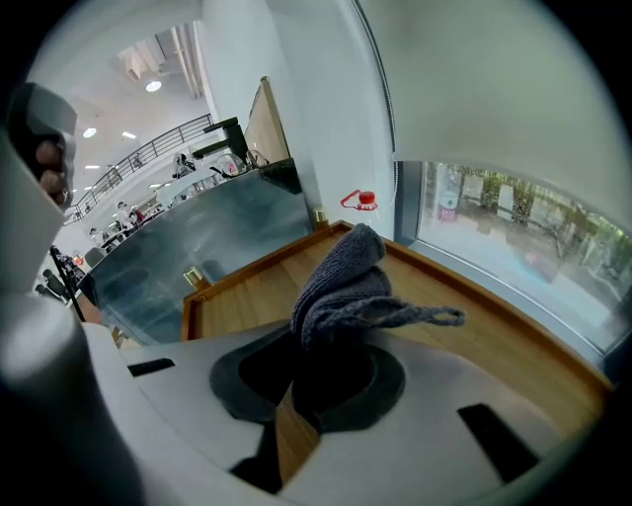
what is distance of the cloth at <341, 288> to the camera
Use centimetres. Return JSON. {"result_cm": 8.6}
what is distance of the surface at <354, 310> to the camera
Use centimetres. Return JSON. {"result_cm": 7.7}
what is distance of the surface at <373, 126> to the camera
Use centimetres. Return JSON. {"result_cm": 27.3}
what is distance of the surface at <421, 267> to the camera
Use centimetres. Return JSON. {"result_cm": 16.1}
